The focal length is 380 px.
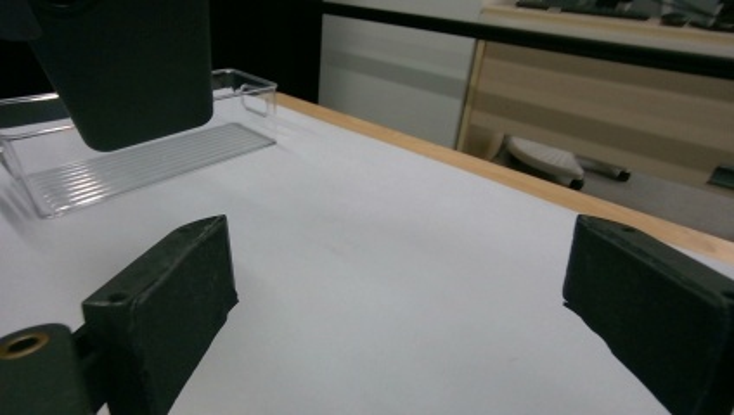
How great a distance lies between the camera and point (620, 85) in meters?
1.18

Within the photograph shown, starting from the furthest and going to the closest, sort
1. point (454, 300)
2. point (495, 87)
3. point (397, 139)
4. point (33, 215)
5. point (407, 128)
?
point (407, 128) → point (495, 87) → point (397, 139) → point (33, 215) → point (454, 300)

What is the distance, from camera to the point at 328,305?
256 mm

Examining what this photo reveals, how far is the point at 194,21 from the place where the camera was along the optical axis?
0.20 metres

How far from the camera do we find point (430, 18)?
113.4 cm

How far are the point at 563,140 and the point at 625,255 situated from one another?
145.1 cm

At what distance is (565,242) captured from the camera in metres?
0.34

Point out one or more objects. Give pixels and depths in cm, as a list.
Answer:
- tray (139, 159): 40.5 cm

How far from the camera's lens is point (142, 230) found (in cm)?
30.9

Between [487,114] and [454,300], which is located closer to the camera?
[454,300]

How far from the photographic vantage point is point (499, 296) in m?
0.28

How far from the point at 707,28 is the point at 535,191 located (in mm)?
1093

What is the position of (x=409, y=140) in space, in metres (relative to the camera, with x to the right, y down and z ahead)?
(0.066, -0.102, 0.578)

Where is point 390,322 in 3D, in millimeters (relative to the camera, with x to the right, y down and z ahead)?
(16, 76, 248)

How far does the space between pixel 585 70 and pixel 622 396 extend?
1281mm

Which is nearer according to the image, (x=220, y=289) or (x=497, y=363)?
(x=220, y=289)

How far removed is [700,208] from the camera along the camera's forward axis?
67.75 inches

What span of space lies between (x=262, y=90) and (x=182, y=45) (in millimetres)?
222
